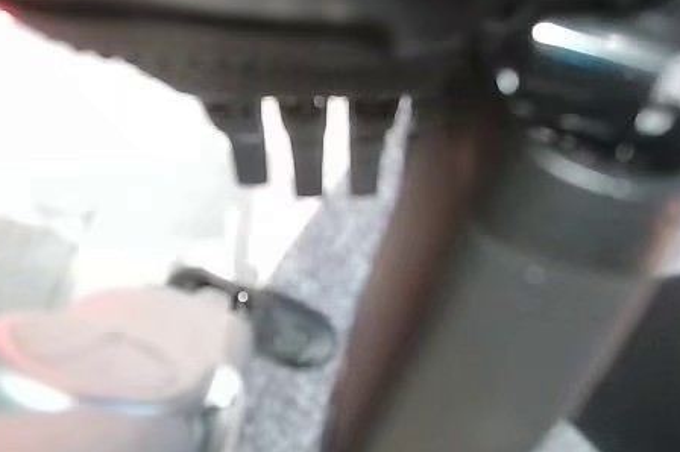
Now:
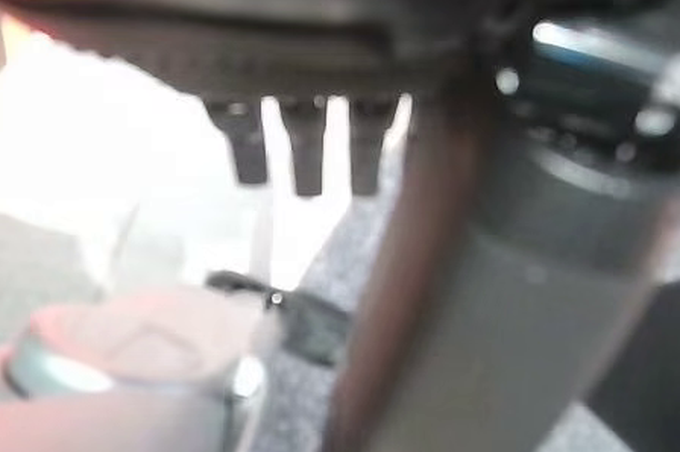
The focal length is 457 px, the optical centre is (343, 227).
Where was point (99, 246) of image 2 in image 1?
[56, 239]
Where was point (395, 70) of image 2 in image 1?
on the gripper
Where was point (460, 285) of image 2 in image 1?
on the gripper
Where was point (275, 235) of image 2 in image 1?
[245, 231]
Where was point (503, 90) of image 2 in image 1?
on the gripper
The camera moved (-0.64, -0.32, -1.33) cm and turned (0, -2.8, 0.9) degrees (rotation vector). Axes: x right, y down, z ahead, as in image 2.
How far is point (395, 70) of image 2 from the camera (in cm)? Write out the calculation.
Match in image 1: it moves with the camera, so can't triangulate
Depth ≈ 6.2 cm
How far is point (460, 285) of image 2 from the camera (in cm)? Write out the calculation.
Match in image 1: it moves with the camera, so can't triangulate
Depth ≈ 7.1 cm
